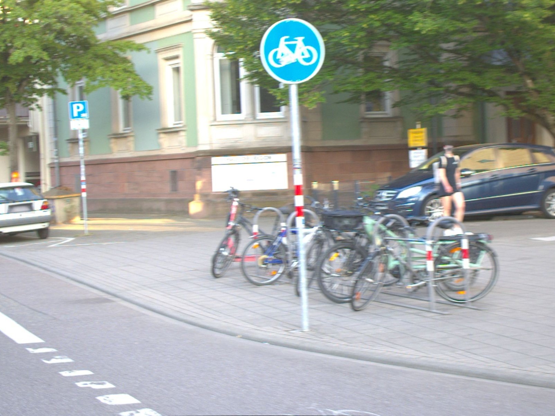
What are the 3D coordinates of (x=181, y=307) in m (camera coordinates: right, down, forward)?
(-1.14, 1.17, 14.13)

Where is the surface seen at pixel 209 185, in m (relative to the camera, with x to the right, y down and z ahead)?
(-1.83, -0.60, 32.08)

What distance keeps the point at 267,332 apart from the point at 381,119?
22682 mm

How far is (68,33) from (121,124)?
522 cm

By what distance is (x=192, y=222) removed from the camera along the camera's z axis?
3156cm

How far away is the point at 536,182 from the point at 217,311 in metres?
12.3

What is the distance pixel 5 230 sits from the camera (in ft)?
91.2

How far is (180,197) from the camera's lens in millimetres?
35549

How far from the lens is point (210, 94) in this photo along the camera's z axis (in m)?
32.1

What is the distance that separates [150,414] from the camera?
26.2 feet

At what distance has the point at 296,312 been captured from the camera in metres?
13.1

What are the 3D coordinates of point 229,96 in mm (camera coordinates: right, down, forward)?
(-1303, -3018, 32339)

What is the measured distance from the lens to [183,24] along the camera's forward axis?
114 ft

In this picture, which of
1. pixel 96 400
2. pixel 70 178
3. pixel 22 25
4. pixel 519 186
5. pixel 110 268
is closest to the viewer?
pixel 96 400

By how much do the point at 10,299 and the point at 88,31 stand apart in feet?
56.5

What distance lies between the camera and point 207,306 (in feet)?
45.9

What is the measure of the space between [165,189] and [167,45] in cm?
436

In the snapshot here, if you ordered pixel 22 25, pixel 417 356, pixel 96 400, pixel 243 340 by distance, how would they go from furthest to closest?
1. pixel 22 25
2. pixel 243 340
3. pixel 417 356
4. pixel 96 400

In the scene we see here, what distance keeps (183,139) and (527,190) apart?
1402 centimetres

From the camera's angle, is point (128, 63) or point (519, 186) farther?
point (128, 63)

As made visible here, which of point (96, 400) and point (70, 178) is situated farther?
point (70, 178)

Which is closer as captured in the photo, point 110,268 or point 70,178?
point 110,268

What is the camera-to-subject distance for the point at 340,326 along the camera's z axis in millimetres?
11833
